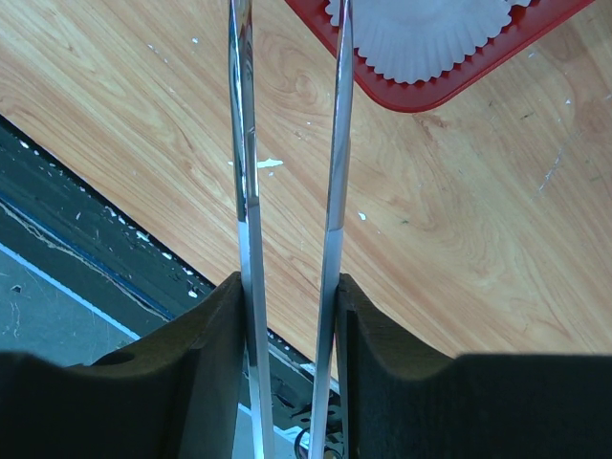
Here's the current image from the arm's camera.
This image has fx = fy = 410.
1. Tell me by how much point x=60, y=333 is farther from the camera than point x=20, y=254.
About 7.4 centimetres
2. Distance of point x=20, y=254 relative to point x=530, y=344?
About 41.2 centimetres
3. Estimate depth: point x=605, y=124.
About 19.0 centimetres
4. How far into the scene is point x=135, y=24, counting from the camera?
About 20.8 centimetres
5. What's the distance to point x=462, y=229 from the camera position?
About 24.4 centimetres
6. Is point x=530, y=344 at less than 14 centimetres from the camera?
No
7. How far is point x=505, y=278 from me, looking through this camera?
About 26.1 centimetres
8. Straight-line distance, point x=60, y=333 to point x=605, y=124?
About 48.2 centimetres
